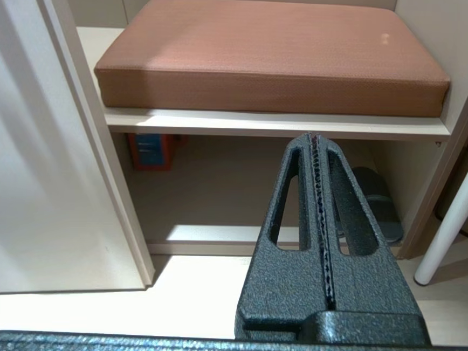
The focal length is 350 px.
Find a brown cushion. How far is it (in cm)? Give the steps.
Location: (205, 53)
Opposite edges: (106, 51), (434, 61)
Apparent span = √((434 − 106)² + (61 − 51)²) = 328 px
Actual span ≈ 68.2 cm
Depth = focal length × actual span ÷ apparent span = 350 × 68.2 ÷ 328 = 72.8 cm
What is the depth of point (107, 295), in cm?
85.4
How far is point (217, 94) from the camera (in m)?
0.690
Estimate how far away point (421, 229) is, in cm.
88.5
